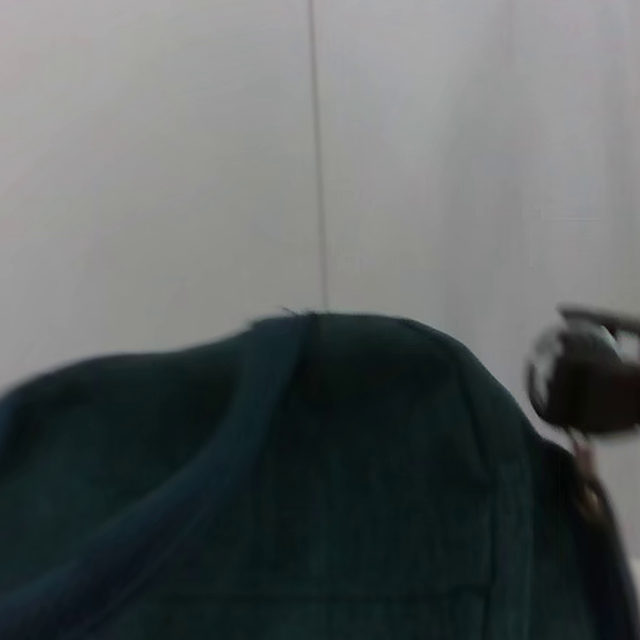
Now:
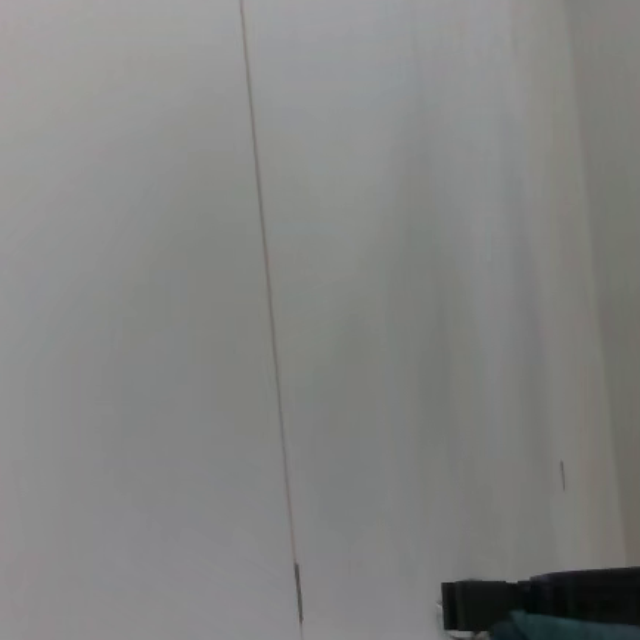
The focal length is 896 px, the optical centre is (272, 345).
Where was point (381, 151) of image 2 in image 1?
[451, 39]
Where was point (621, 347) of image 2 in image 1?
out of view
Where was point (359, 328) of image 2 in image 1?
[414, 210]
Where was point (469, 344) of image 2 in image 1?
[545, 243]
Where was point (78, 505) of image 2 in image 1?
[109, 324]
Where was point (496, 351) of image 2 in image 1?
[578, 255]
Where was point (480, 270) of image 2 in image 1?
[564, 171]
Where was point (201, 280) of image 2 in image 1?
[241, 142]
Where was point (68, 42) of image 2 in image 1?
out of view
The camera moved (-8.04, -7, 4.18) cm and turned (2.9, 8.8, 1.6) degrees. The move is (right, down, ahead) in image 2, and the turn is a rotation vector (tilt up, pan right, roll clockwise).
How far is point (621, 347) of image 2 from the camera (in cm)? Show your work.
Same point in image 1: out of view, so can't triangulate
Estimated depth ≈ 163.5 cm
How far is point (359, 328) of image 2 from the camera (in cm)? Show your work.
Same point in image 1: (414, 210)
Lens distortion: small
With the camera's turn undone = (414, 210) rotated by (-2.9, -8.8, -1.6) degrees = (272, 256)
Parallax in x = 272 - 359 = -87 px
Pixels from centre = 272 - 272 = 0 px
Depth = (focal length × move right - pixels from centre × move ahead) / parallax = (896 × (-8.04) - 0 × 4.18) / (-87) = (-7203.84 - 0) / (-87) = -7203.84 / (-87) = 82.8 cm
